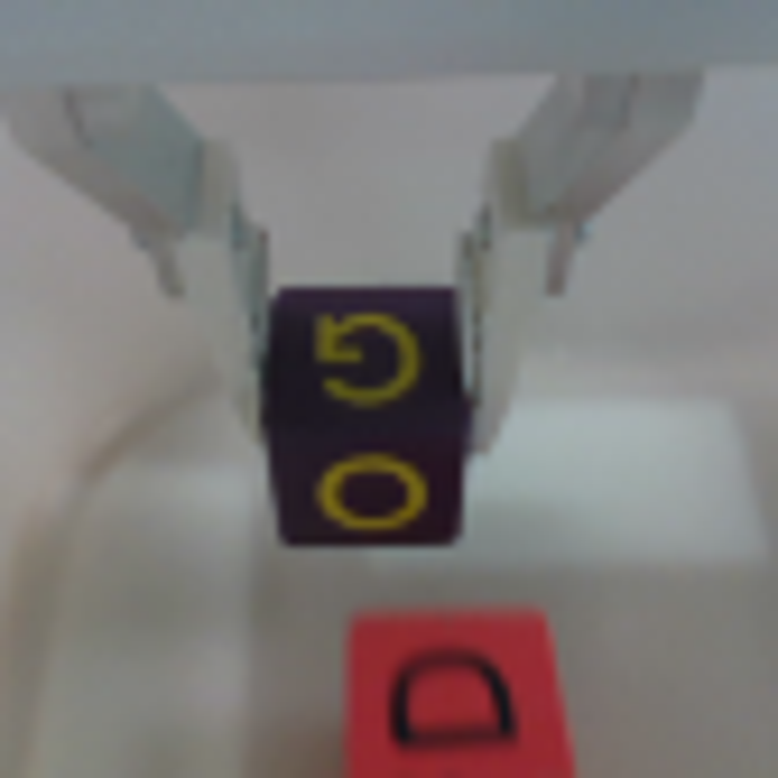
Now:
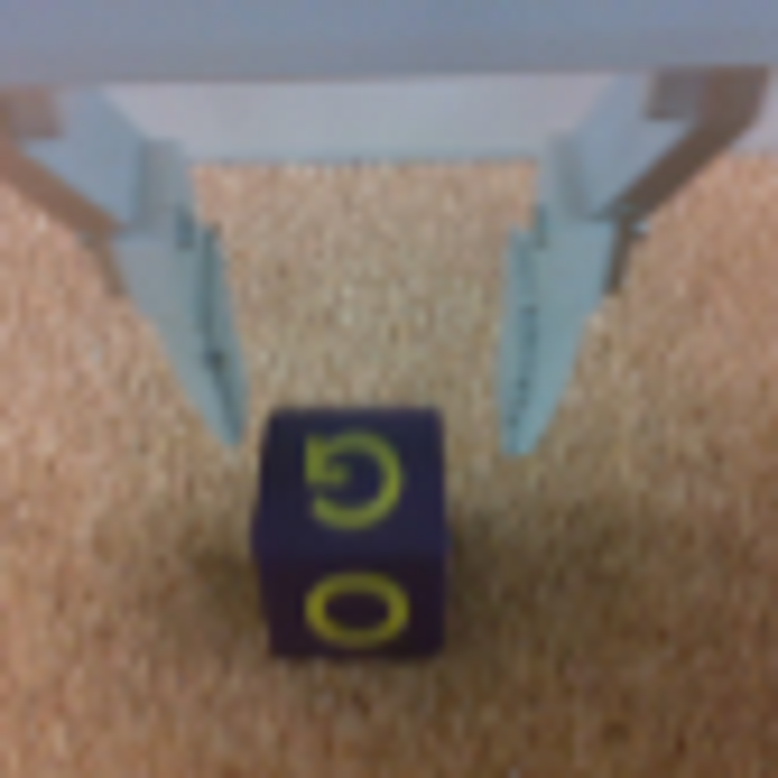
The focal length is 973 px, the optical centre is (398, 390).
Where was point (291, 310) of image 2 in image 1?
out of view
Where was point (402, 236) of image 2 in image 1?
out of view
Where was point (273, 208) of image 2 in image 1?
out of view
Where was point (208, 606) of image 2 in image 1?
out of view
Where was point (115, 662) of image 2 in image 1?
out of view
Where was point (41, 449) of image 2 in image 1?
out of view
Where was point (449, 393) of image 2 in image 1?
out of view
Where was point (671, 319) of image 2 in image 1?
out of view
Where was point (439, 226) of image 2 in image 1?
out of view
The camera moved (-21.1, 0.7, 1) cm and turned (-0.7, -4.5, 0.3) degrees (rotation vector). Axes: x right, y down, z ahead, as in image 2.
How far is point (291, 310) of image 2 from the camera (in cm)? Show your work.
In image 1: out of view, so can't triangulate
Estimated depth: about 26.1 cm
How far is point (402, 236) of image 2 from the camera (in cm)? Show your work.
In image 1: out of view, so can't triangulate
Estimated depth: about 28.3 cm
